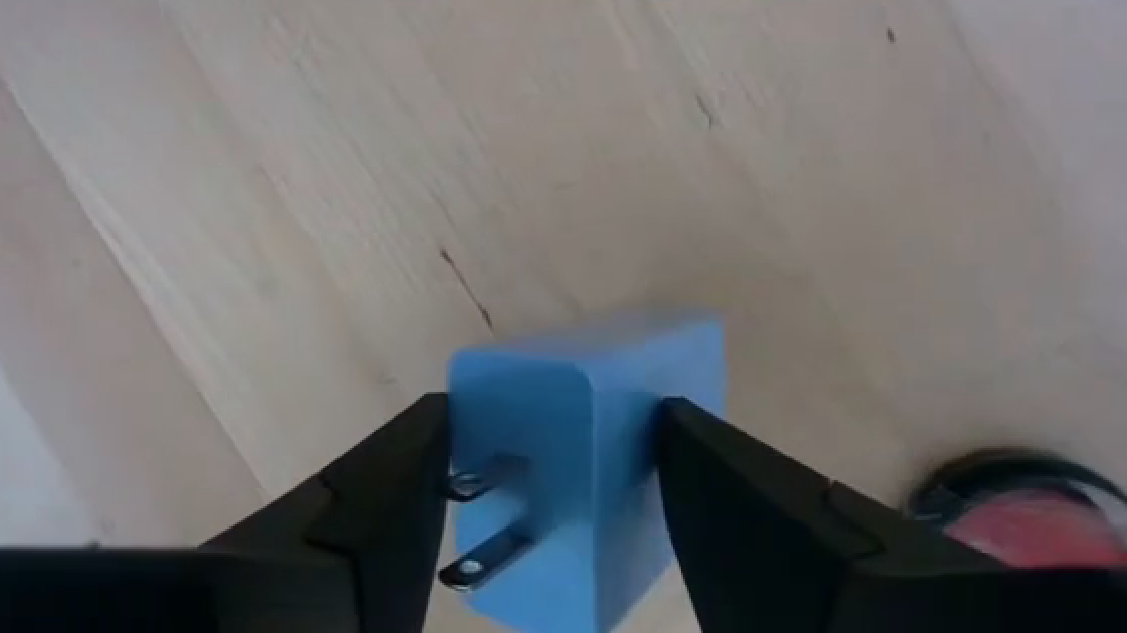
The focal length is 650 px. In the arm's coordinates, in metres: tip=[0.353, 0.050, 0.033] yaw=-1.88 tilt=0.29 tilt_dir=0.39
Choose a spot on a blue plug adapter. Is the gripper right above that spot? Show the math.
Blue plug adapter: at (585, 469)
Spot straight below the gripper: (550, 423)
Error right in the picture ≈ 0.008 m
Error up in the picture ≈ -0.001 m
Picture right, in the arm's axes = (cos(yaw), sin(yaw)) = (cos(-1.88), sin(-1.88)) = (-0.304, -0.953)
Picture up, in the arm's axes = (-sin(yaw), cos(yaw)) = (0.953, -0.304)
Move = error right * picture right + error up * picture up = 0.008 * (-0.304, -0.953) + (-0.001) * (0.953, -0.304) = (-0.003, -0.007) m
New position = tip + move = (0.353, 0.050) + (-0.003, -0.007) = (0.350, 0.043) m
Distance to move = sqrt((-0.003)^2 + (-0.007)^2) = 0.008 m
Lined up (within 0.02 m)? 0.008 < 0.02, so yes
